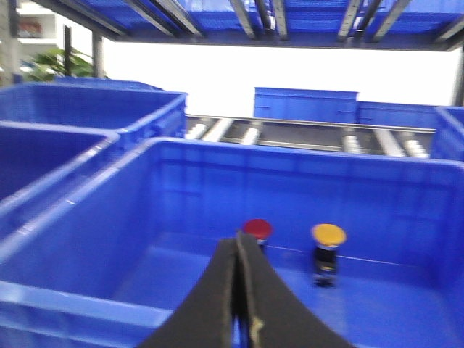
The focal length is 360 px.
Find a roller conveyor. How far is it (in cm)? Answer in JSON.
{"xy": [329, 139], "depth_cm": 120.4}
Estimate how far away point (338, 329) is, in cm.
41.7
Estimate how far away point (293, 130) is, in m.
1.186
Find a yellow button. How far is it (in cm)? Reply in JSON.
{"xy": [329, 235], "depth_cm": 44.8}
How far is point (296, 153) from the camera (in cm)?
47.8
